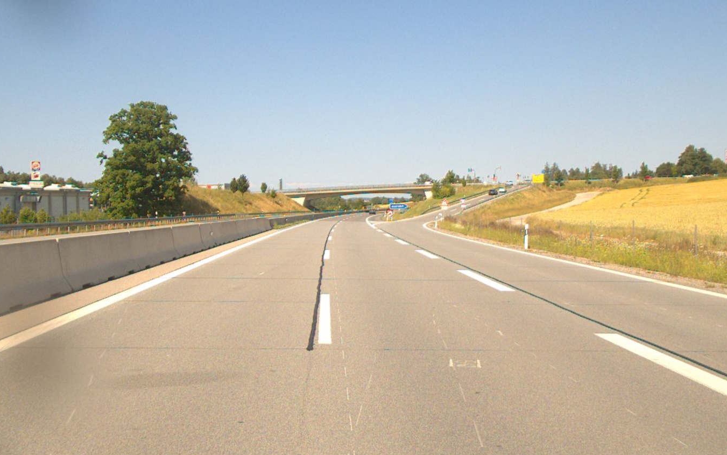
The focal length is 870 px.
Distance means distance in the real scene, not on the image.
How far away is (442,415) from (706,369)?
11.6 ft

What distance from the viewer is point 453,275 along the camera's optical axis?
67.2 ft

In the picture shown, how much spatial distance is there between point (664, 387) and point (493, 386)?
154cm

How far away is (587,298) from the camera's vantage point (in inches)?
620

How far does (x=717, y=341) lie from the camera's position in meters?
10.6

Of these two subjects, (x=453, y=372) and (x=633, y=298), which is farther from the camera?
(x=633, y=298)

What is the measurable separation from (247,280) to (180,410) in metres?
12.1

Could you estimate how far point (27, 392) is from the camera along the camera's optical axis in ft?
23.6

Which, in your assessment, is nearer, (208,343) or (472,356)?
(472,356)

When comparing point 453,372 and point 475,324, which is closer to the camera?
point 453,372

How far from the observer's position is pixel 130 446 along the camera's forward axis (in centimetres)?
560

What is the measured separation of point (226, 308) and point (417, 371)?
5900 mm

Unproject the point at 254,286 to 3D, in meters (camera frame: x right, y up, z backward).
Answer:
(-2.15, -1.12, -17.21)

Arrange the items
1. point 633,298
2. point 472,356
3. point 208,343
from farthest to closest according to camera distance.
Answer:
point 633,298 > point 208,343 > point 472,356

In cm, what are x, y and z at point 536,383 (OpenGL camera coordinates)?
(154, -132, -776)

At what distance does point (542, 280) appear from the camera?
19.5 m

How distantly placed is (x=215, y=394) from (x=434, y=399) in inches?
71.4

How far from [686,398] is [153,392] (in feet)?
14.6

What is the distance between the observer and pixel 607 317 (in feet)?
42.6

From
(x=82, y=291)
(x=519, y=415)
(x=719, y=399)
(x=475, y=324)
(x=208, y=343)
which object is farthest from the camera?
(x=82, y=291)

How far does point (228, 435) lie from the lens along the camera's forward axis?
595 cm

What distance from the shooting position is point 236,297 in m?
15.2

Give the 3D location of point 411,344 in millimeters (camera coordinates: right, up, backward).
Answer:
(551, -1283, -10069)
